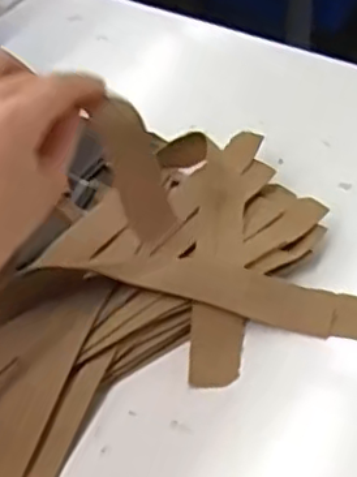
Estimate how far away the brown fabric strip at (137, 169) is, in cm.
43.9
